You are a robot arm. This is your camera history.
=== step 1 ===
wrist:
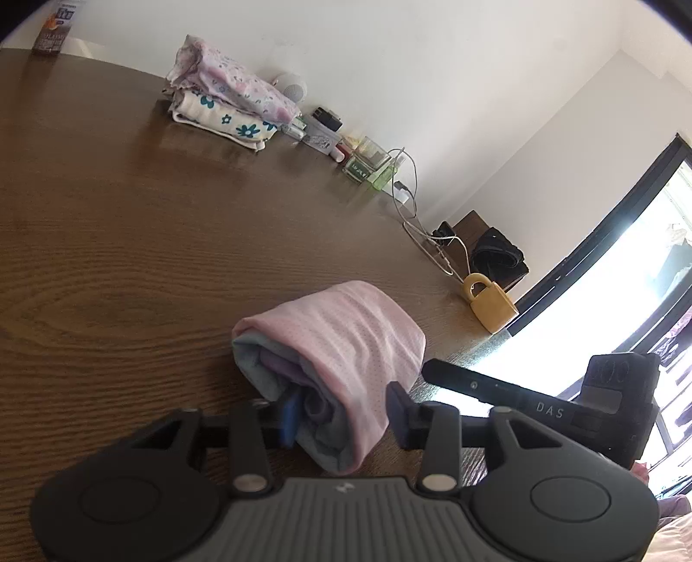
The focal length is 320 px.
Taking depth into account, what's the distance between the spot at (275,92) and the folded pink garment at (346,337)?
Estimated: 41.6 centimeters.

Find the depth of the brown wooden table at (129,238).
Estimated at 16.8 centimeters.

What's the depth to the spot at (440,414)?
Roughly 9.8 centimeters from the viewpoint.

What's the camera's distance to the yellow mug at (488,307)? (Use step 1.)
66.0 centimeters or so.

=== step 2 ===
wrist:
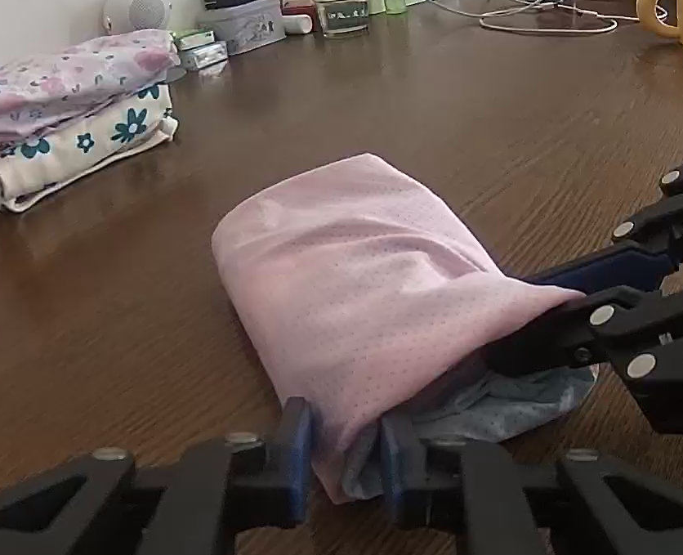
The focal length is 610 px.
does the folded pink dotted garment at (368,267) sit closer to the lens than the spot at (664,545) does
No.

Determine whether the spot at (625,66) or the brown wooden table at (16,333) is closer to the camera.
The brown wooden table at (16,333).

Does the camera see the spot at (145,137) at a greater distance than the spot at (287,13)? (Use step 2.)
No.

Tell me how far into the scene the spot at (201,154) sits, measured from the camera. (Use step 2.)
Roughly 44.5 centimeters.

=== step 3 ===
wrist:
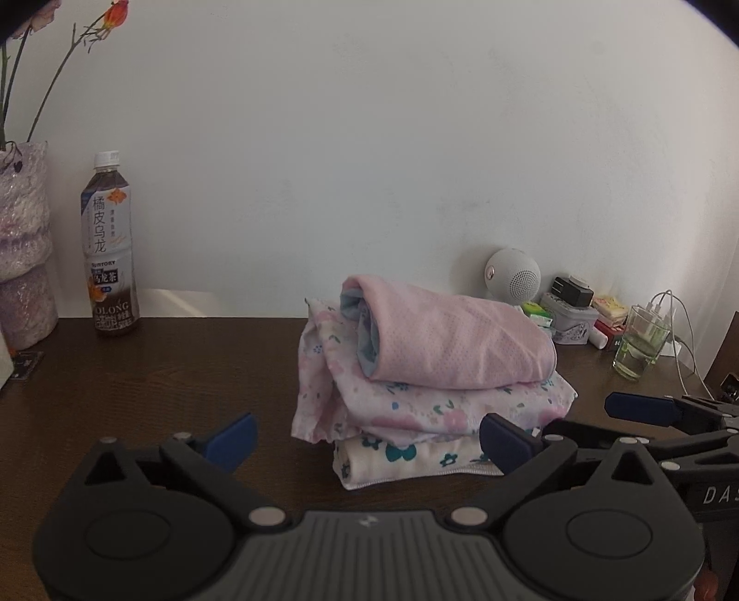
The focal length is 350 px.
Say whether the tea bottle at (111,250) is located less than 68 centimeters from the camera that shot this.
Yes.

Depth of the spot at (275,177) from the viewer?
It's roughly 36.0 centimeters from the lens.

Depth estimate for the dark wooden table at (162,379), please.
Looks like 28.9 centimeters.

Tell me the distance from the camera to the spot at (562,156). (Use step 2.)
About 34.8 centimeters from the camera.

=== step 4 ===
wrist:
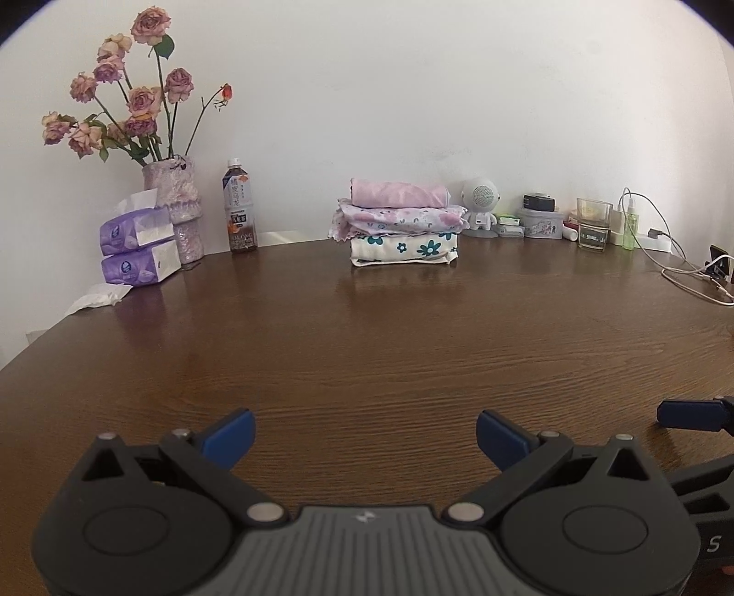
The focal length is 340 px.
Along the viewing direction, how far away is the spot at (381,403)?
It's 22.3 centimeters away.

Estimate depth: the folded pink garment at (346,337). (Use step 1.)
Its depth is about 17.0 centimeters.

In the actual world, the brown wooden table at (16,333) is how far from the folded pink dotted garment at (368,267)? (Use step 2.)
Best guess: 19.3 centimeters.

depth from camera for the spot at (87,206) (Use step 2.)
Around 39.7 centimeters.

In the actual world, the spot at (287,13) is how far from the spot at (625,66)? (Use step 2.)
Best guess: 50.5 centimeters.

